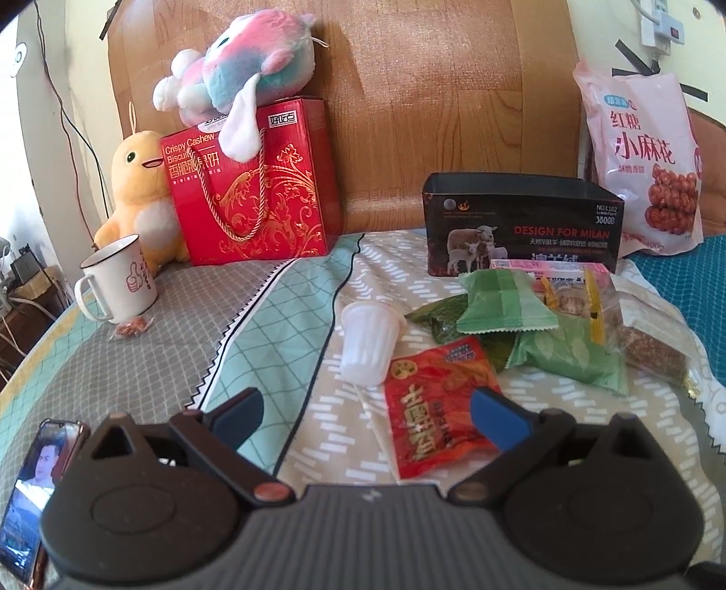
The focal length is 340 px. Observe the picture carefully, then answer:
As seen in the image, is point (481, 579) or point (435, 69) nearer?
point (481, 579)

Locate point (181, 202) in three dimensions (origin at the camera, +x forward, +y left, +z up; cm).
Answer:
(38.8, 25.8, 14.7)

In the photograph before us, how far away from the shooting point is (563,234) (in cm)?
27.8

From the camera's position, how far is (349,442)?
18.2 cm

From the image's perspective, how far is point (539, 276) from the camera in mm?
272

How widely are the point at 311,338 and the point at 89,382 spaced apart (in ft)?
0.780

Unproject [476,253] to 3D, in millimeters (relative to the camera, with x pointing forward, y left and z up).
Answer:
(310, -101, 55)

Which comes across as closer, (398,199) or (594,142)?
(594,142)

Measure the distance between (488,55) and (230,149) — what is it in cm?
34.1

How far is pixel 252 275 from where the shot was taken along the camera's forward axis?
0.375 metres

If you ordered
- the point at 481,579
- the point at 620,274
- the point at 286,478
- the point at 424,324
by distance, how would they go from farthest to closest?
1. the point at 620,274
2. the point at 424,324
3. the point at 286,478
4. the point at 481,579

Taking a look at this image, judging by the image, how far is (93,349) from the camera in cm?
28.7

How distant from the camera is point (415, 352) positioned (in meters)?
0.233

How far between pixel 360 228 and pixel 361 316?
29.4 cm

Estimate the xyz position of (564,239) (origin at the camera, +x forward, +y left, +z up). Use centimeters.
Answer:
(28.0, -18.5, 6.8)

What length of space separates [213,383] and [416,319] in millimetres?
163

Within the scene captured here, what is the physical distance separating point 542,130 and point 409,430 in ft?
1.413

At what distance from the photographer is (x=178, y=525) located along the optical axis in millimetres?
44

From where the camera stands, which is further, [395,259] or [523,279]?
[395,259]

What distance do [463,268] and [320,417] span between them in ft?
0.665

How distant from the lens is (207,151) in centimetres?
34.7

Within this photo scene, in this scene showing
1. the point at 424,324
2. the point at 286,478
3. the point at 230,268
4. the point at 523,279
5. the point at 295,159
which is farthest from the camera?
the point at 230,268

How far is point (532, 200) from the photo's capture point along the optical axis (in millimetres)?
271
